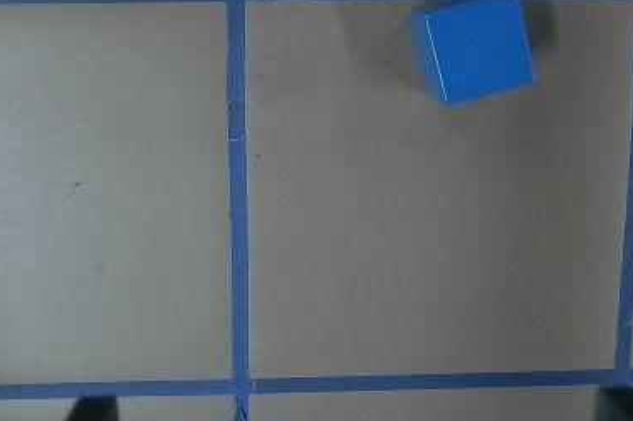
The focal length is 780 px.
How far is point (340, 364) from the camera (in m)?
0.483
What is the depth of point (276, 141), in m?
0.458
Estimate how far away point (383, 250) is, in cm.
47.1
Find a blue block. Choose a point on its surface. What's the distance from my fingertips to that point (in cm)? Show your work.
Where the fingertips would meet: pixel (351, 408), depth ≈ 16.0 cm
Blue block: pixel (470, 42), depth ≈ 40.1 cm
Forward = object depth - fingertip depth = 40.1 - 16.0 = 24.1 cm
Right of the fingertips ≈ 7.9 cm
Down from the fingertips ≈ -10.1 cm
Distance = √(forward² + right² + down²) = √(24.1² + 7.9² + (-10.1)²) = 27.3 cm
